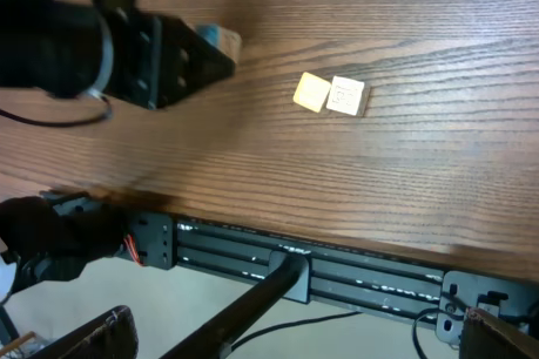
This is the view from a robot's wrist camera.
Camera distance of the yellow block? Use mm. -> 358
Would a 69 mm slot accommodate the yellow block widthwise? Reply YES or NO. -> YES
